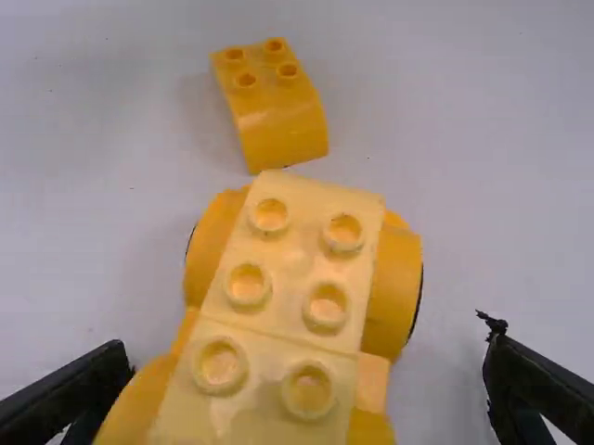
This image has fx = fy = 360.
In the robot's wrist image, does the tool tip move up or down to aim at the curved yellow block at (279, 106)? up
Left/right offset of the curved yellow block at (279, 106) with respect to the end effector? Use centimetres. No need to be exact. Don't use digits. one centimetre to the left
